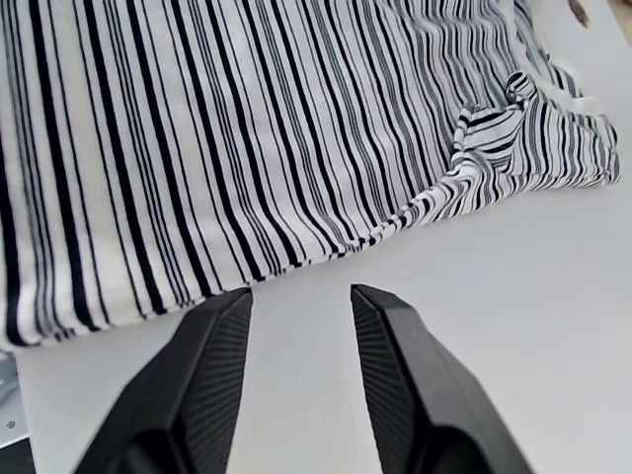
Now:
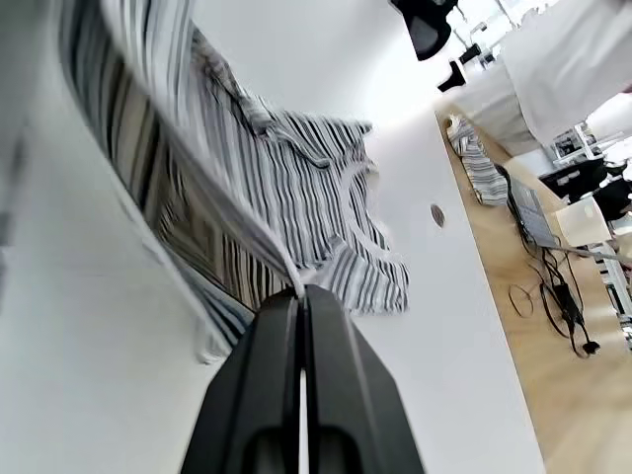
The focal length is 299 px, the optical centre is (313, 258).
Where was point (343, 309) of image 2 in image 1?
on the gripper
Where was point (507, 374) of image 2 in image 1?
out of view
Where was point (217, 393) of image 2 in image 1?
on the gripper
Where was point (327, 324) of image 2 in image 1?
on the gripper
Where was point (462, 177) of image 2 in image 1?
out of view
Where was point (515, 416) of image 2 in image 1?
out of view
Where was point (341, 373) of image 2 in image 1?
on the gripper
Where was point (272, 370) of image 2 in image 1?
on the gripper
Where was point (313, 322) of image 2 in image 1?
on the gripper
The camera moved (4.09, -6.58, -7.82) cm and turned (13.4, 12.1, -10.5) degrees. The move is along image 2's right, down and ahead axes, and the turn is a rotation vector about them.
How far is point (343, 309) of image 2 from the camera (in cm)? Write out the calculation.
In image 1: it moves with the camera, so can't triangulate
Depth by eye ≈ 8.2 cm
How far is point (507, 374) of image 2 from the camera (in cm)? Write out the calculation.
In image 1: out of view, so can't triangulate
Depth by eye ≈ 43.8 cm
